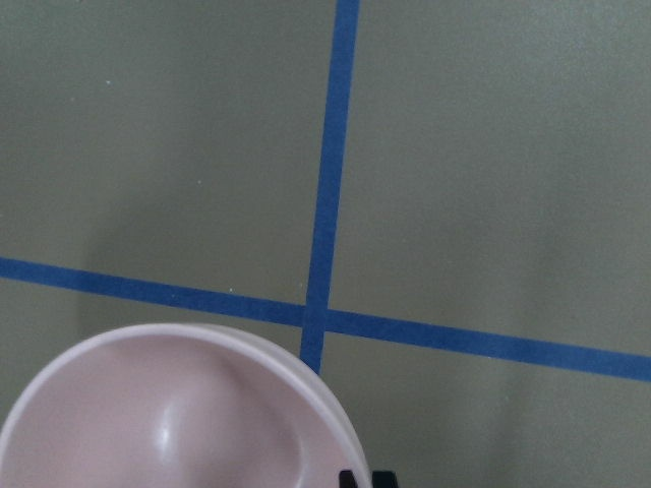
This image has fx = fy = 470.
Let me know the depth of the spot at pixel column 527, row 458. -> 19.5cm.
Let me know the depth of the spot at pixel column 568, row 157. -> 18.9cm.
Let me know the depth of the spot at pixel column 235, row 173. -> 21.0cm.
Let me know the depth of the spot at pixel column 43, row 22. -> 22.3cm.
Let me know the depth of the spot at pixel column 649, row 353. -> 18.6cm.
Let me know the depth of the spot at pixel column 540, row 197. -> 19.1cm.
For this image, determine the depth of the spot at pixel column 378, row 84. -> 20.0cm.
